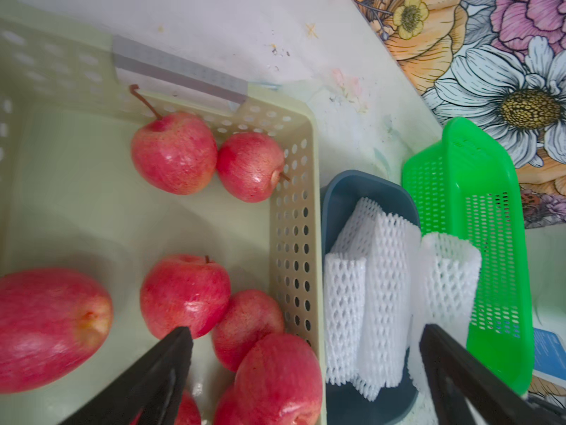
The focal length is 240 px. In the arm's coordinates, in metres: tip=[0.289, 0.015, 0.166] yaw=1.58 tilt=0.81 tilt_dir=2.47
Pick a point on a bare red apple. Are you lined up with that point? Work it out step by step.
Bare red apple: pixel (44, 310)
Spot straight below the gripper: (230, 290)
Error right in the picture ~ -0.101 m
Error up in the picture ~ 0.003 m
Picture right, in the arm's axes = (cos(yaw), sin(yaw)) = (cos(1.58), sin(1.58)) = (-0.009, 1.000)
Picture up, in the arm's axes = (-sin(yaw), cos(yaw)) = (-1.000, -0.009)
Move = error right * picture right + error up * picture up = -0.101 * (-0.009, 1.000) + 0.003 * (-1.000, -0.009) = (-0.002, -0.101) m
Goal = tip + move = (0.289, 0.015) + (-0.002, -0.101) = (0.287, -0.086) m
Distance to move = sqrt((-0.002)**2 + (-0.101)**2) = 0.101 m
Lined up (within 0.02 m)? 0.101 >= 0.02, so no
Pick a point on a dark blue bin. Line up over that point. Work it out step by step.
Dark blue bin: pixel (353, 185)
Spot straight below the gripper: (230, 290)
Error right in the picture ~ 0.147 m
Error up in the picture ~ 0.098 m
Picture right, in the arm's axes = (cos(yaw), sin(yaw)) = (cos(1.58), sin(1.58)) = (-0.009, 1.000)
Picture up, in the arm's axes = (-sin(yaw), cos(yaw)) = (-1.000, -0.009)
Move = error right * picture right + error up * picture up = 0.147 * (-0.009, 1.000) + 0.098 * (-1.000, -0.009) = (-0.099, 0.146) m
Goal = tip + move = (0.289, 0.015) + (-0.099, 0.146) = (0.190, 0.161) m
Distance to move = sqrt((-0.099)**2 + 0.146**2) = 0.176 m
Lined up to begin with (within 0.02 m)? 0.176 >= 0.02, so no
